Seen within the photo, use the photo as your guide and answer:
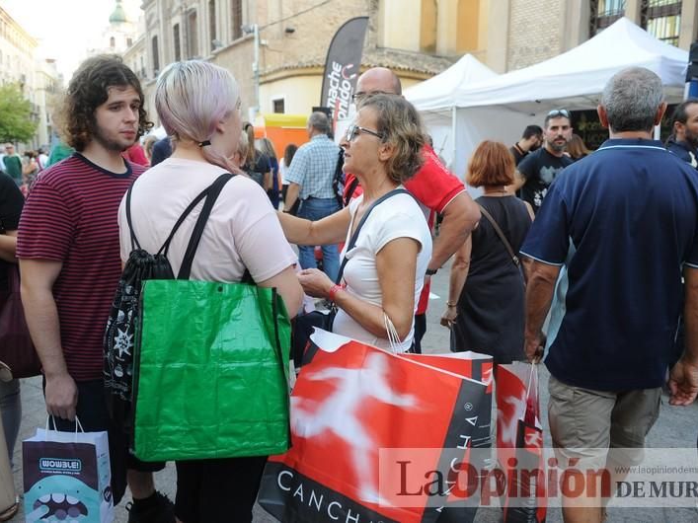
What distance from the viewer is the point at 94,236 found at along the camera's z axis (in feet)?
6.33

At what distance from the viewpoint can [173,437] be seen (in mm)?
1483

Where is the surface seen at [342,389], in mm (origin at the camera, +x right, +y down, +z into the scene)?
(-20, 372, 1654)

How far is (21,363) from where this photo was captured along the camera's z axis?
92.0 inches

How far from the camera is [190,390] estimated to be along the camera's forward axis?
4.84 feet

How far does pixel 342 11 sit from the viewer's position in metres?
22.0

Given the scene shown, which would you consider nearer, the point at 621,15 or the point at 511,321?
the point at 511,321

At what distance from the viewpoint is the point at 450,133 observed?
428 inches

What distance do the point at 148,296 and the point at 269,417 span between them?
1.47 ft

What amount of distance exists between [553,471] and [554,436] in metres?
0.31

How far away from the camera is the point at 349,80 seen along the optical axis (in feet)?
40.7

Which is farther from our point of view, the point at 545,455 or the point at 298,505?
the point at 545,455

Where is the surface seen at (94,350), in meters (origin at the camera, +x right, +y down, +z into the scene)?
(-0.89, 0.31, 2.01)

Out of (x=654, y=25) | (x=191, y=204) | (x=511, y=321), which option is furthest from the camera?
(x=654, y=25)

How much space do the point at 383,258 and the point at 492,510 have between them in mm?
1669

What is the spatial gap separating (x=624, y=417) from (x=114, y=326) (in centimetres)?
192

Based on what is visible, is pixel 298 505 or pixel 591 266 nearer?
pixel 298 505

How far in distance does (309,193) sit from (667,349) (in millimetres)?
4578

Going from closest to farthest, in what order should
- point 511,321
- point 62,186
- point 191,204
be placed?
1. point 191,204
2. point 62,186
3. point 511,321

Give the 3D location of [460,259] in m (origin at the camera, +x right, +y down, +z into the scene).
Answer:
(0.60, -0.01, 3.06)

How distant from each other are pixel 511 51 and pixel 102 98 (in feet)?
43.2

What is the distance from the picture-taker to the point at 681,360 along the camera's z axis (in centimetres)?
220

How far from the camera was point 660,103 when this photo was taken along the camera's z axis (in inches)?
82.1
